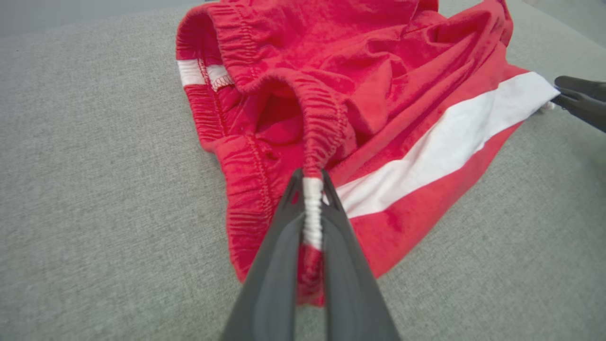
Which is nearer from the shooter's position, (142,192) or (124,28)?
(142,192)

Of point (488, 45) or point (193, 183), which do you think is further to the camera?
point (488, 45)

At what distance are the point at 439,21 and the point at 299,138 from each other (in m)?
0.171

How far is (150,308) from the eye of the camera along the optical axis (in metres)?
0.097

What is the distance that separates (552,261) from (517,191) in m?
0.047

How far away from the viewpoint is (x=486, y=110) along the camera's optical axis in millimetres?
157

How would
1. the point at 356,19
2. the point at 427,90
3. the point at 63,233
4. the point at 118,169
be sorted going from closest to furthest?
the point at 63,233
the point at 118,169
the point at 427,90
the point at 356,19

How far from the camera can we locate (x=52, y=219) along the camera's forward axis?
0.110 metres

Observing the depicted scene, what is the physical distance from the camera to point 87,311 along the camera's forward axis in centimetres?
9.3

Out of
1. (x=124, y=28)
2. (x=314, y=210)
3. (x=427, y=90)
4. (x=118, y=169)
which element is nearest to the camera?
(x=314, y=210)

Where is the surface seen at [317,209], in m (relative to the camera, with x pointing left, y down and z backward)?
(-0.005, 0.016, -0.079)

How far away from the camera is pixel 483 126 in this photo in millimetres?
155

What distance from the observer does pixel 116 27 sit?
214 mm

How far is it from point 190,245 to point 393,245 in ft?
0.331

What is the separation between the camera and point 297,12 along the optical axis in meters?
0.164

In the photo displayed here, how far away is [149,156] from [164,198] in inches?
1.22

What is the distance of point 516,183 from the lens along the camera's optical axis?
157 mm

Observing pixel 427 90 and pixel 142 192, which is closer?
pixel 142 192

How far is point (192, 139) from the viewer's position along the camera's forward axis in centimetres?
14.3

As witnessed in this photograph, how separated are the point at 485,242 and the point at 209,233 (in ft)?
0.510

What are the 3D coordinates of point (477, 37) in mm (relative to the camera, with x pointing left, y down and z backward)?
(-138, -99, -177)

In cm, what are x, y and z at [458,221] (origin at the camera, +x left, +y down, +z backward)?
(-9.3, 3.6, -13.7)

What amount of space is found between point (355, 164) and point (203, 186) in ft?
0.280
